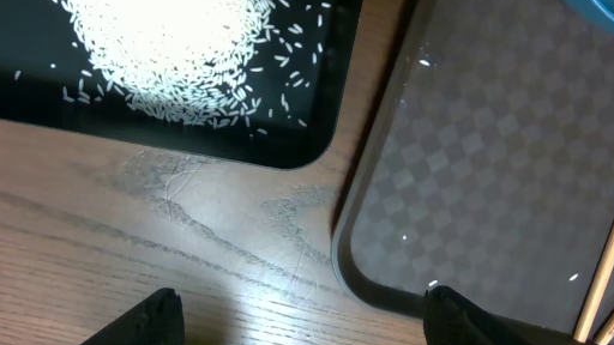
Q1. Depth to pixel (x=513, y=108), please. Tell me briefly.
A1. About 24.9 cm.

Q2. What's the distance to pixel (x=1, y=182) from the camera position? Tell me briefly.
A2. 23.5 cm or so.

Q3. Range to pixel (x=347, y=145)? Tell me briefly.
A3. 24.8 cm from the camera.

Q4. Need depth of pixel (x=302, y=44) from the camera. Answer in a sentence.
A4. It's 22.8 cm away.

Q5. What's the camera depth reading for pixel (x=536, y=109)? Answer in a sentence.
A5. Its depth is about 25.1 cm.

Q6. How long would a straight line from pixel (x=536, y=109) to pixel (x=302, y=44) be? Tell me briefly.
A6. About 15.5 cm.

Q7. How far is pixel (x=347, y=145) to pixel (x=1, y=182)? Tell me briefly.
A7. About 21.6 cm.

